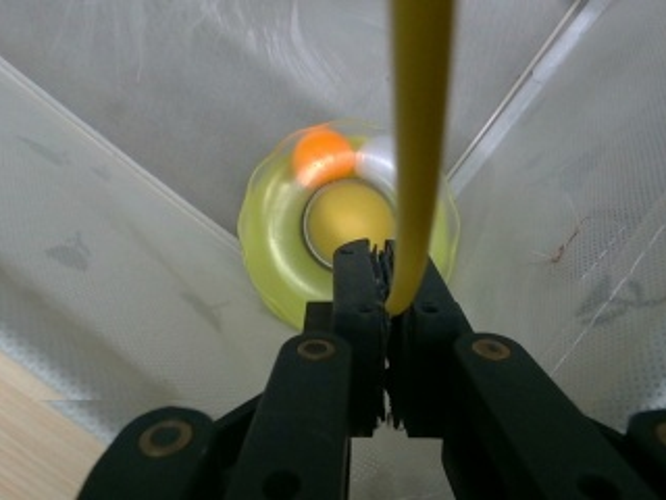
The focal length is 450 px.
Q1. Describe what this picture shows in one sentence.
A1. A black gripper with a long yellow object at its jaws is above a yellow-green dish that has round orange and white items in it, set among pale grey surfaces.

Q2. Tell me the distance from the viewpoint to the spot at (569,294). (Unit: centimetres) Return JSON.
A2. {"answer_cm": 11.4}

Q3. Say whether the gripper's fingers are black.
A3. Yes, the gripper's fingers are black.

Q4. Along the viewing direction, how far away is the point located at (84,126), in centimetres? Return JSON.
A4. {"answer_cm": 25.8}

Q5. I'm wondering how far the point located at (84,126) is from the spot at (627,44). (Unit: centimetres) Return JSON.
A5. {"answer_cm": 27.3}

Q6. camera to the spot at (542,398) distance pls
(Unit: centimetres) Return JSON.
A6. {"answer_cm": 6.0}

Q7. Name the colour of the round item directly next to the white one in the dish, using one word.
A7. Orange

